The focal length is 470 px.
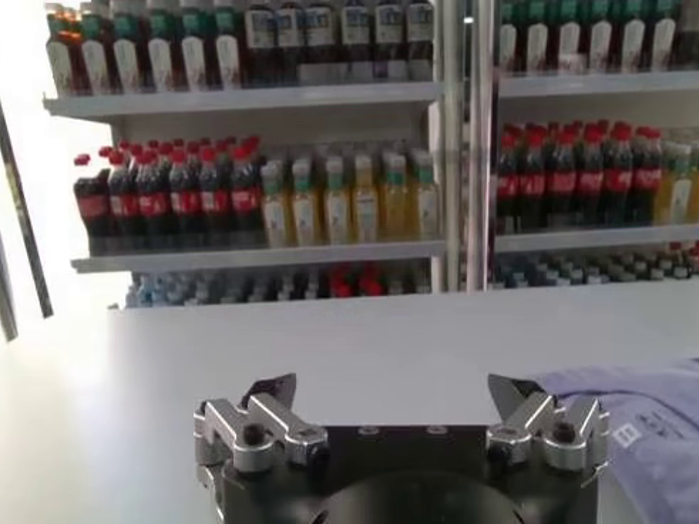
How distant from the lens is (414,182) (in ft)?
3.715

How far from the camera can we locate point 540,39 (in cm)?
105.1

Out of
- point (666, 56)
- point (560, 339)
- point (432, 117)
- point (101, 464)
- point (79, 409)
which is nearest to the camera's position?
point (101, 464)

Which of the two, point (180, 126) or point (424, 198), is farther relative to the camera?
point (180, 126)

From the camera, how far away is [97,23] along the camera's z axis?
103.9 cm

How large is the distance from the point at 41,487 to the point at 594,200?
3.876ft

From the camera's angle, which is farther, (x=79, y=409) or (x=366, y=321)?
(x=366, y=321)

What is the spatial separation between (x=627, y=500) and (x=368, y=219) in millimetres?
894

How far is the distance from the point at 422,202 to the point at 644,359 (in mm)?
730

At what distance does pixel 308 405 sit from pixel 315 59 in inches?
35.07

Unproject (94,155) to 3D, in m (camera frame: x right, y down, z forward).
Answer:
(-0.627, -0.261, 1.175)

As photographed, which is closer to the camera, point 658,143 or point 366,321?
point 366,321

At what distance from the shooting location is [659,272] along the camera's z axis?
48.23 inches

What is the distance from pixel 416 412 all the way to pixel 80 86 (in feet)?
3.604

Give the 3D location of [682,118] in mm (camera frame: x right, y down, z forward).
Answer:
(1057, -454, 1430)

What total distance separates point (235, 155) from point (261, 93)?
0.518ft

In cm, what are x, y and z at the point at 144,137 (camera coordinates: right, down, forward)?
(-61.2, -37.3, 142.4)

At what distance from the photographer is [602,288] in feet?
1.976

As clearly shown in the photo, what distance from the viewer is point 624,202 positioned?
1128mm

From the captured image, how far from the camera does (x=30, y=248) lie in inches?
40.61

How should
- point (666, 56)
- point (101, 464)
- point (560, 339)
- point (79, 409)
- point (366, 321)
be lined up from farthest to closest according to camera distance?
point (666, 56)
point (366, 321)
point (560, 339)
point (79, 409)
point (101, 464)

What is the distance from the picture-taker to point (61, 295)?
6.226ft

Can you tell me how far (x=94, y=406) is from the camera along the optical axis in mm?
408
